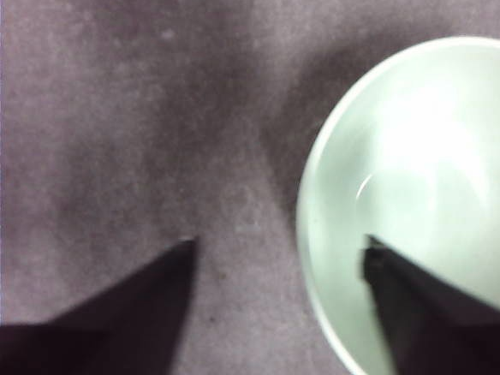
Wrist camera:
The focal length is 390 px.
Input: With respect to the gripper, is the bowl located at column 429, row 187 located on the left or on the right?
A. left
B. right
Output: B.
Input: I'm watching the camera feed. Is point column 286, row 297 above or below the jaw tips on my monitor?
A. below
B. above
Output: A.
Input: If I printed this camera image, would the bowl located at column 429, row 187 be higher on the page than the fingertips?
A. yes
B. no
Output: A.
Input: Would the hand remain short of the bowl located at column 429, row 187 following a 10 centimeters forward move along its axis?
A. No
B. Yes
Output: A.
